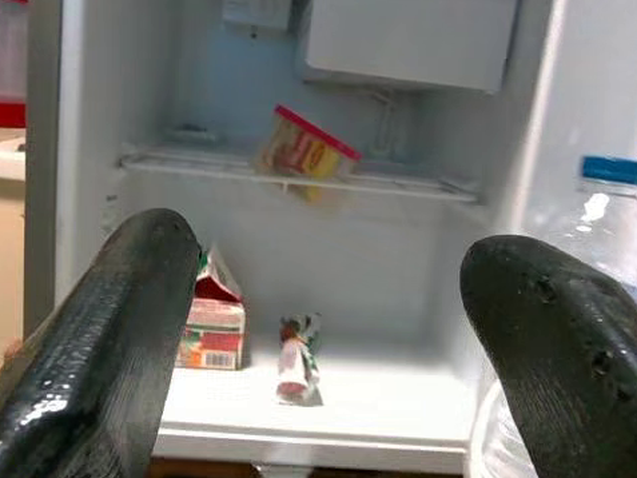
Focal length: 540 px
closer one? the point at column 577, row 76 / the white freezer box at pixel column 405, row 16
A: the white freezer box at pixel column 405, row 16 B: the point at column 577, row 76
B

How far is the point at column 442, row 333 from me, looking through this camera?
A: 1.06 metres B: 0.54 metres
B

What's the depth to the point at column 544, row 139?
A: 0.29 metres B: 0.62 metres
A

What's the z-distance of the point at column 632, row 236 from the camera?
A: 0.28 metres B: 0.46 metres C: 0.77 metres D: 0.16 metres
A

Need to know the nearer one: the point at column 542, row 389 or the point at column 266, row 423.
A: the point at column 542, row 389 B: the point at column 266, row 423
A

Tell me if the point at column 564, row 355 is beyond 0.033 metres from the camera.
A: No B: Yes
B

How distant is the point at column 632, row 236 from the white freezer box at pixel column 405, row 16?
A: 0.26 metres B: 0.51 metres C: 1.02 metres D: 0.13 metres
A

